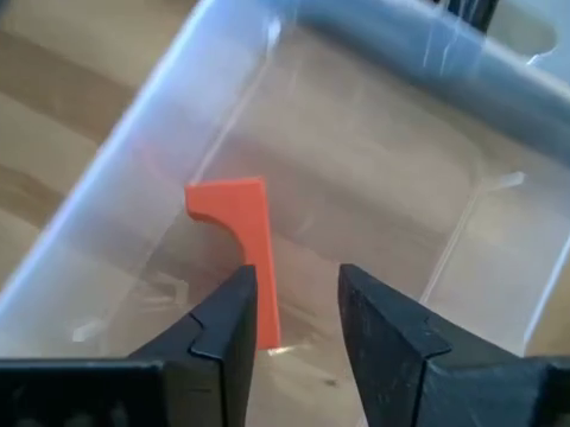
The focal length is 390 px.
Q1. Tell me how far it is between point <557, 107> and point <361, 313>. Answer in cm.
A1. about 15.8 centimeters

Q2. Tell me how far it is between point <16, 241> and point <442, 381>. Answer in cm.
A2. about 16.9 centimeters

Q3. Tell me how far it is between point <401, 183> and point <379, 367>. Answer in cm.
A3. about 12.5 centimeters

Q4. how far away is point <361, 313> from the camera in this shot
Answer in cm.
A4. about 8.6 centimeters

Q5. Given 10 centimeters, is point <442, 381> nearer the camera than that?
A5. yep

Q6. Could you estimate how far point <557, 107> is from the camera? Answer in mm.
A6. about 180 millimeters

